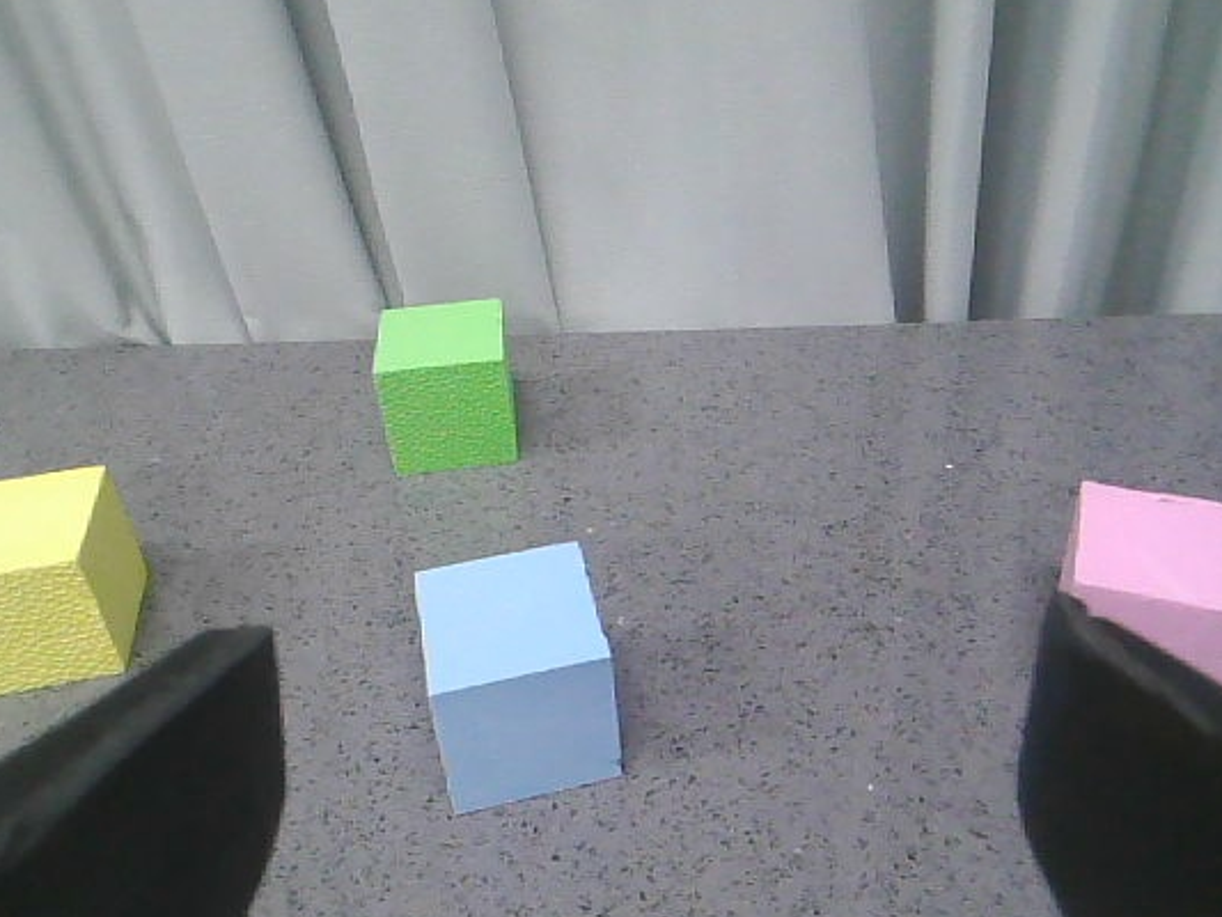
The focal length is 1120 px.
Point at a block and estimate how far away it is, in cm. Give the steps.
Pixel: (33, 569)
Edges: (12, 480), (46, 684)
Size in pixels = sqrt((46 - 12)^2 + (684 - 480)^2) = 207 px
Real size: about 8.3 cm
Distance = focal length * real size / size in pixels = 1120 * 8.3 / 207 = 44.9 cm
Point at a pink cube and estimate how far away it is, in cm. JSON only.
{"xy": [1175, 569], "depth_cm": 38.4}
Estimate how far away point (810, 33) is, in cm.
56.5
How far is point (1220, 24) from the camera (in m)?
0.586
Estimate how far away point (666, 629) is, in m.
0.458
